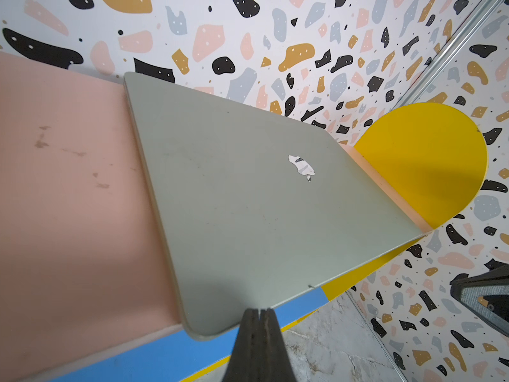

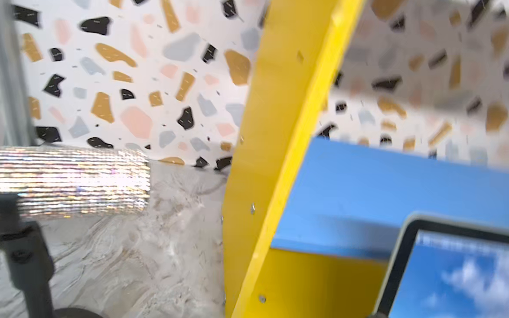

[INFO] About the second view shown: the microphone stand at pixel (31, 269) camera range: 16cm
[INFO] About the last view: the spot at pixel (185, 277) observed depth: 35cm
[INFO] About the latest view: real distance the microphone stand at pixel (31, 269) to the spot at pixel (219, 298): 22cm
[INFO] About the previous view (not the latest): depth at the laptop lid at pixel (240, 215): 13cm
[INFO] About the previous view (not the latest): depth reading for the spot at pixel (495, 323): 19cm
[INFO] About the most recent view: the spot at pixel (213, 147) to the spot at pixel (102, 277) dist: 30cm
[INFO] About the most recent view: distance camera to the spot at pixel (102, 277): 32cm
